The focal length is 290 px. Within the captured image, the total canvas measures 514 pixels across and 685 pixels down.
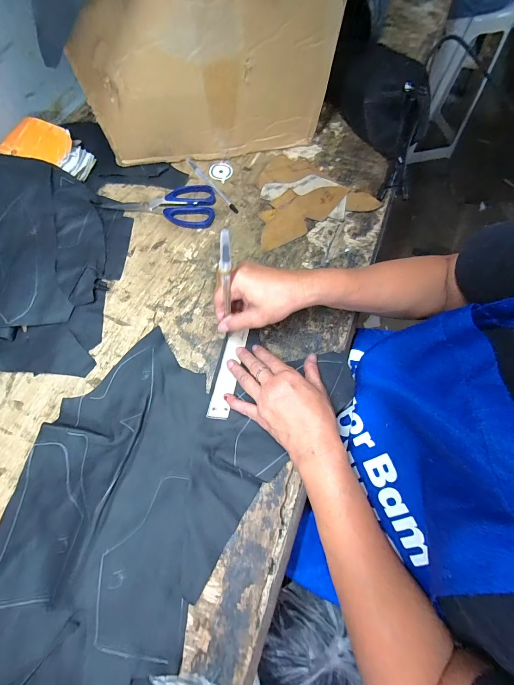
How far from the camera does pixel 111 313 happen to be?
1.285ft

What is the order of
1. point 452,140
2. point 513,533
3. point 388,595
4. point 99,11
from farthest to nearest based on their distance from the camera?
point 452,140 → point 99,11 → point 388,595 → point 513,533

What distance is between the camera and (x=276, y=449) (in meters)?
0.326

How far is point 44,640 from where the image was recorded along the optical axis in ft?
0.880

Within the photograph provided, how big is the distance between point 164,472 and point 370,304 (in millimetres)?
299

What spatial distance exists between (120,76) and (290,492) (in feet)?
1.789

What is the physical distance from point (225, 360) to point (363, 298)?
18.1cm

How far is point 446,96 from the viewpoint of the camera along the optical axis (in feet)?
4.812

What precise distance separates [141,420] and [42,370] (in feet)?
0.485

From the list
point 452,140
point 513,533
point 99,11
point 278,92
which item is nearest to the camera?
point 513,533

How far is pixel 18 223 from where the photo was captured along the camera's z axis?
40.6 cm

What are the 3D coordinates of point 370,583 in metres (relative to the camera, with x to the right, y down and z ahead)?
(0.088, 0.184, 0.239)

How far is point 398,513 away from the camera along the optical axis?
26.9 centimetres

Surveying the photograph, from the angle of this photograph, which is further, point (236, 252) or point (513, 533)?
point (236, 252)

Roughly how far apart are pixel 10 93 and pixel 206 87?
345 mm

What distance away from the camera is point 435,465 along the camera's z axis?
23.5 centimetres

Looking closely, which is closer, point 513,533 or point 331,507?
point 513,533

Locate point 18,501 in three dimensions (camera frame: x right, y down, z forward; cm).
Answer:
(-25.4, 16.6, 31.5)

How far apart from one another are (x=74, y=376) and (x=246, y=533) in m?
0.272

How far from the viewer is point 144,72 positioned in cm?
34.0

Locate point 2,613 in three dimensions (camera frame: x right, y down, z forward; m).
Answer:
(-0.234, 0.246, 0.279)

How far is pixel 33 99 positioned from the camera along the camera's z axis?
468 mm
